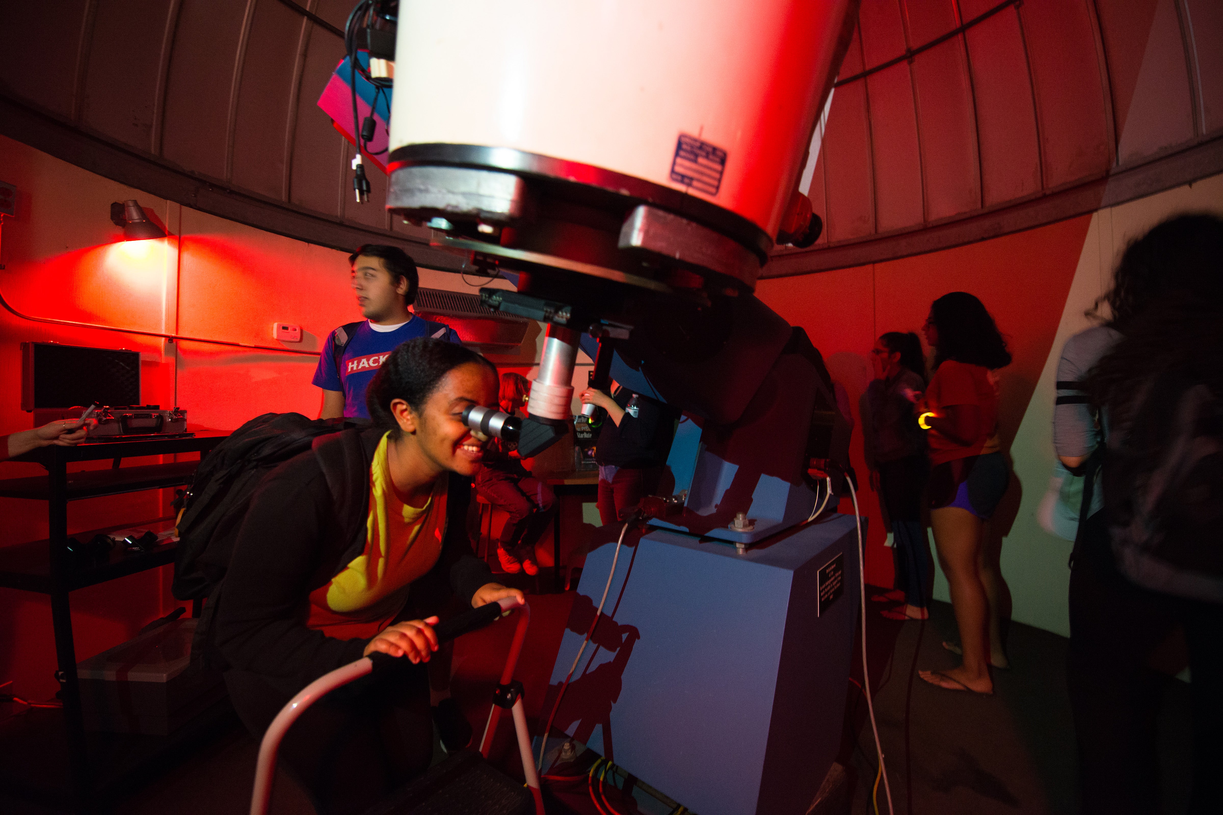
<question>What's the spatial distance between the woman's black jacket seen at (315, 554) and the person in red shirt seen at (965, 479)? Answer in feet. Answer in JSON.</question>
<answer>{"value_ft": 7.0}</answer>
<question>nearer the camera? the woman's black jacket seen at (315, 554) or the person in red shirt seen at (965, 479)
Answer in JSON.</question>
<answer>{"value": "woman's black jacket"}</answer>
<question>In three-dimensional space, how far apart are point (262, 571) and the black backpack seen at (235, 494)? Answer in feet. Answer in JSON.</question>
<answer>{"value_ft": 0.8}</answer>
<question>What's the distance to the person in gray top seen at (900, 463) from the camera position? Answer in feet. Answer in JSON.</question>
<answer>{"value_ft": 10.0}</answer>
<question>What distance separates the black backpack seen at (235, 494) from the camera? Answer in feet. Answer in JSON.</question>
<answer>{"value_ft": 4.4}</answer>
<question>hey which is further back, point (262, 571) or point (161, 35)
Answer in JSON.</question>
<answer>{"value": "point (161, 35)"}</answer>
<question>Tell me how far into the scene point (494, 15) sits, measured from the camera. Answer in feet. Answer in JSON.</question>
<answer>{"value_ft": 2.5}</answer>
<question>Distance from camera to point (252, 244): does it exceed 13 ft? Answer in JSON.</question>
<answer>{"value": false}</answer>
